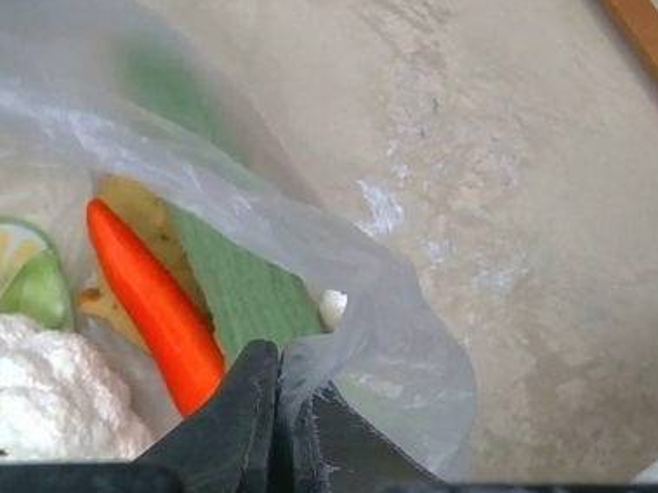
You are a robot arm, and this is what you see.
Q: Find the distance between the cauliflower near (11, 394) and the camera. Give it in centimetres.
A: That's 31.6 cm.
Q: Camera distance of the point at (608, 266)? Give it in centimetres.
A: The camera is 43.7 cm from the point at (608, 266).
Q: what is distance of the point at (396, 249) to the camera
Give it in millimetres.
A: It's roughly 422 mm from the lens.
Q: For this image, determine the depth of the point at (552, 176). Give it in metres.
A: Estimated at 0.437 m.
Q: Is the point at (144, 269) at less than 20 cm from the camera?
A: nope
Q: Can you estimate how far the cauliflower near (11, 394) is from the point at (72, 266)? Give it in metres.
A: roughly 0.091 m
